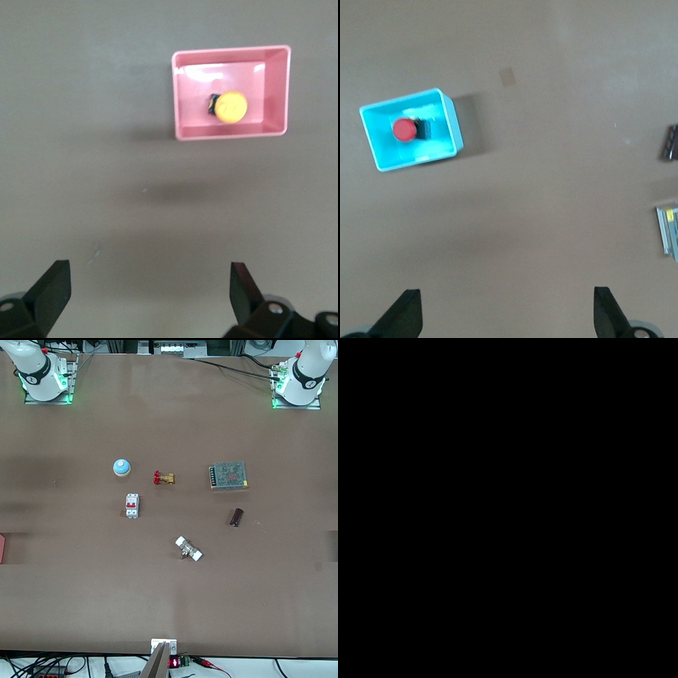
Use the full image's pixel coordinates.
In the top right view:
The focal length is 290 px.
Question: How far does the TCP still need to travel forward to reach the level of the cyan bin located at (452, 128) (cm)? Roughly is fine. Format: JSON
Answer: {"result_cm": 34}

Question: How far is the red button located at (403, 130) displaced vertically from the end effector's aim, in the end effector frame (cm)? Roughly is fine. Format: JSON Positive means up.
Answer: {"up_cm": 12}

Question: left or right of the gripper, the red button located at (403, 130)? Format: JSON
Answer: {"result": "left"}

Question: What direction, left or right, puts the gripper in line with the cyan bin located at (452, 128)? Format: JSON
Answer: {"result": "left"}

